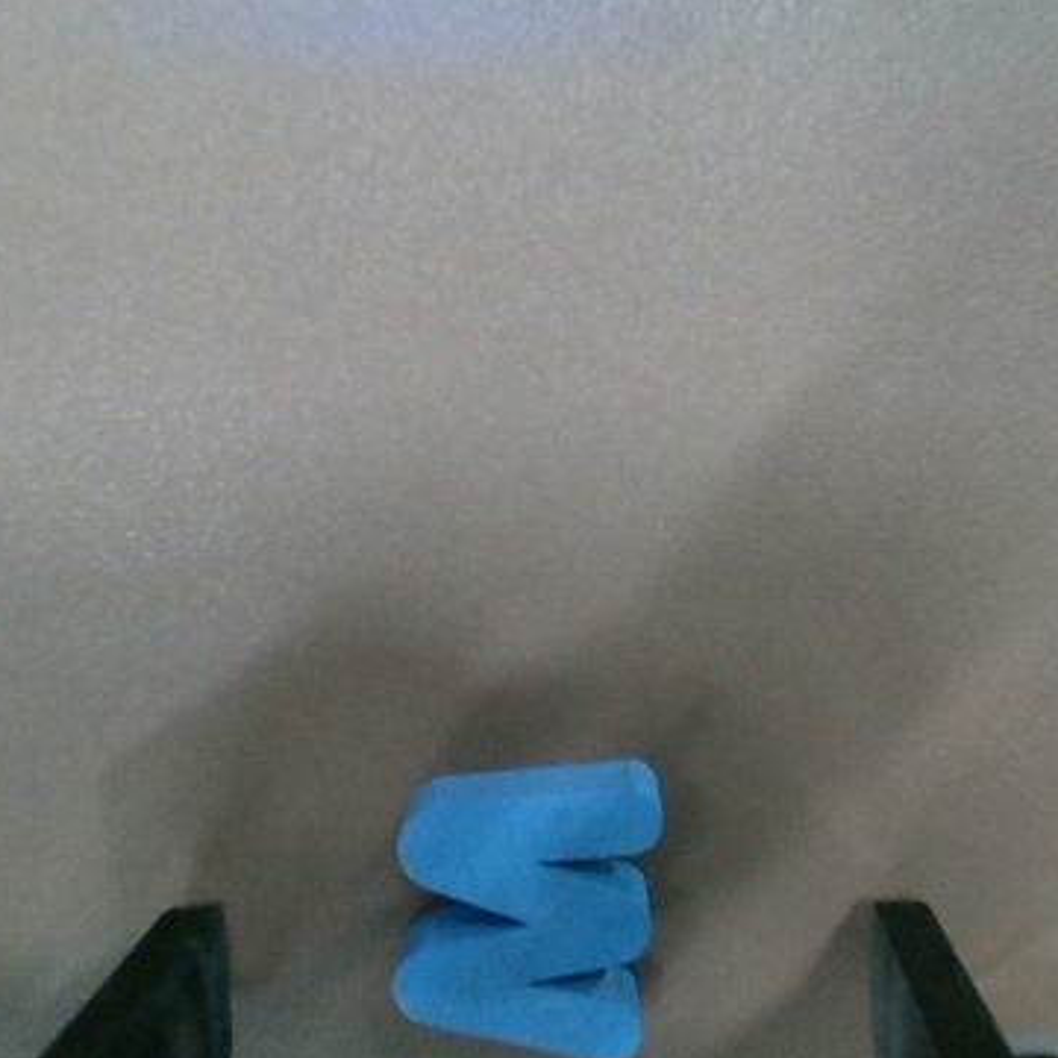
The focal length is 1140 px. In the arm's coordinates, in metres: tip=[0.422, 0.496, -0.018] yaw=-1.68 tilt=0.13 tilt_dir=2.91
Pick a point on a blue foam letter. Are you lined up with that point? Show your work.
Blue foam letter: at (518, 962)
Where the gripper would land: (551, 924)
Gap right in the image ~ -0.002 m
Gap up in the image ~ 0.011 m (as if seen from straight overhead; perspective puts the point's pixel below the landing spot)
Image right, in the arm's axes = (cos(yaw), sin(yaw)) = (cos(-1.68), sin(-1.68)) = (-0.109, -0.994)
Image up, in the arm's axes = (-sin(yaw), cos(yaw)) = (0.994, -0.109)
Move = gap right * image right + gap up * image up = -0.002 * (-0.109, -0.994) + 0.011 * (0.994, -0.109) = (0.011, 0.001) m
Target = tip + move = (0.422, 0.496) + (0.011, 0.001) = (0.433, 0.497) m
Length of the move = sqrt(0.011**2 + 0.001**2) = 0.011 m
Lined up (within 0.02 m)? 0.011 < 0.02, so yes
